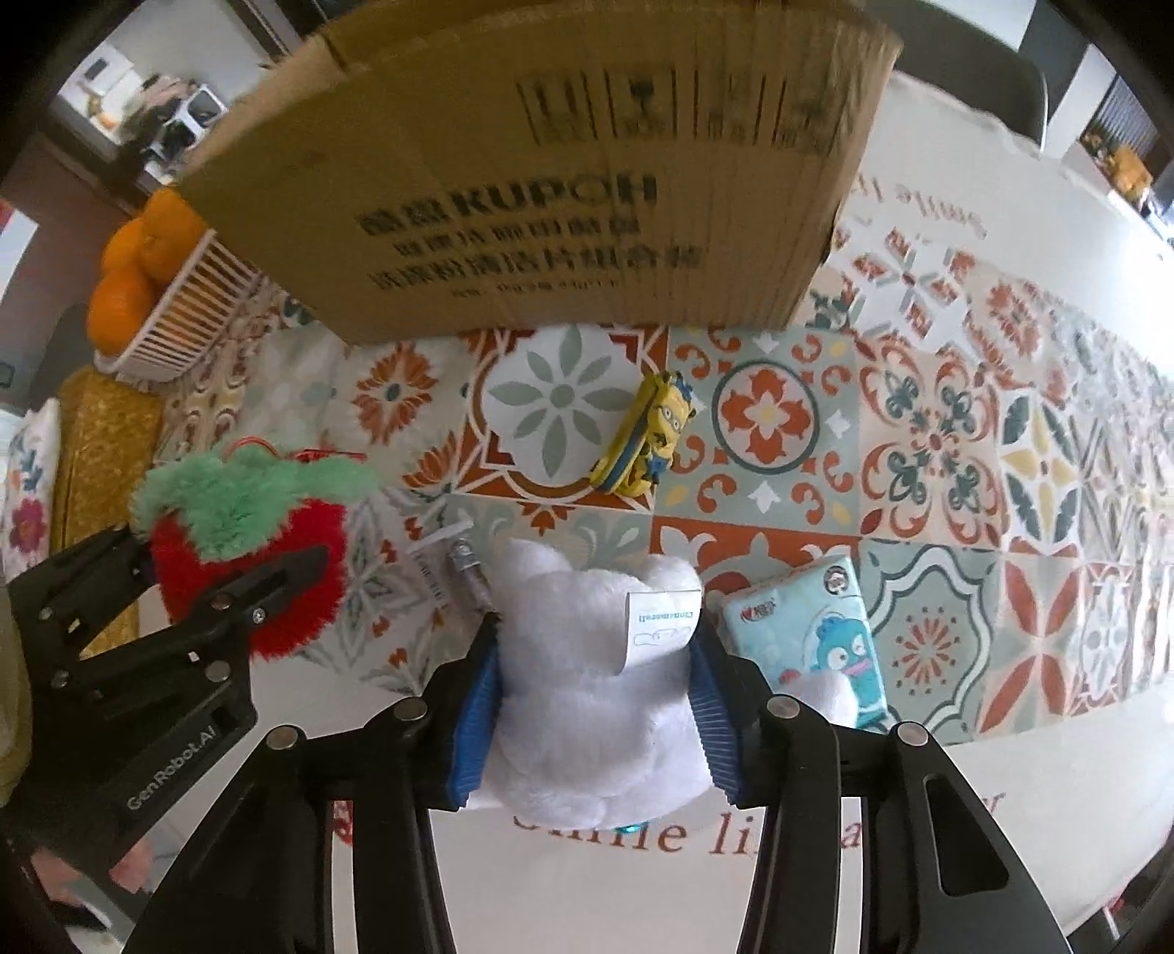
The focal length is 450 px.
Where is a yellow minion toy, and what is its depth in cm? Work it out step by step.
Location: (650, 434)
Edge pixels: (615, 495), (681, 379)
Apparent size = sqrt((681 - 615)^2 + (495 - 379)^2) = 133 px
True size: about 5.4 cm
Depth = focal length * true size / apparent size = 450 * 5.4 / 133 = 18.3 cm
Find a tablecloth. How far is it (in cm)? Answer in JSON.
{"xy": [954, 456], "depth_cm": 17.2}
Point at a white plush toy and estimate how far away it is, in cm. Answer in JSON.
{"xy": [595, 698], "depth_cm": 9.1}
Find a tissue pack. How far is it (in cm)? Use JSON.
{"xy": [815, 646], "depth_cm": 14.5}
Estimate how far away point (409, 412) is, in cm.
21.3
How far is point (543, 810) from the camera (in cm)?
9.4
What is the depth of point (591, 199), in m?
0.118
